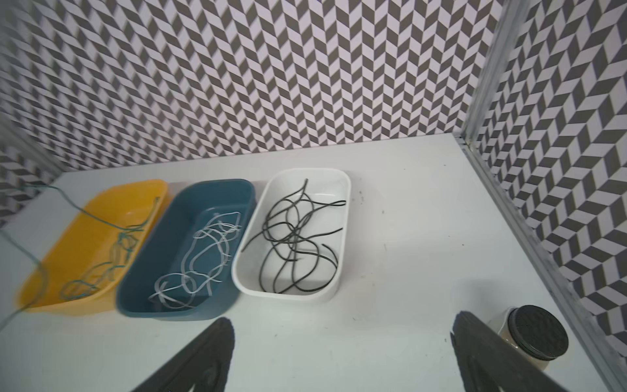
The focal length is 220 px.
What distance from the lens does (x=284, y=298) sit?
315 millimetres

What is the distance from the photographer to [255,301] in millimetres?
362

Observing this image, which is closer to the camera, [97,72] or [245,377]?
[245,377]

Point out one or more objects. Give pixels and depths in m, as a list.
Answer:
- black lid (536, 334): 0.206 m

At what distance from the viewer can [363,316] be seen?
321 millimetres

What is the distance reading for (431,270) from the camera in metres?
0.35

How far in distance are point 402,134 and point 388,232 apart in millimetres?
291

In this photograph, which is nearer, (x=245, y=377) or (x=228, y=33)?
(x=245, y=377)

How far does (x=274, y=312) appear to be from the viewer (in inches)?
13.52

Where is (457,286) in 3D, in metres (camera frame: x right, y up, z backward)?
(0.190, -0.118, -0.333)

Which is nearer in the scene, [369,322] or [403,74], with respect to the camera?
[369,322]

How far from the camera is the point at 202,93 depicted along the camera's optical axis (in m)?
0.51

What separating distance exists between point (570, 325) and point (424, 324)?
0.656 feet

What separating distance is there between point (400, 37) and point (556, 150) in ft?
1.09

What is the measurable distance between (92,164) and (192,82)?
463 millimetres

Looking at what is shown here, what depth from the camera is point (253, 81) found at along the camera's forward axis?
0.49 m

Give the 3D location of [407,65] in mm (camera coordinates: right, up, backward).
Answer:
(163, 280, -470)

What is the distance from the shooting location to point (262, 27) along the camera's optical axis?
1.386ft
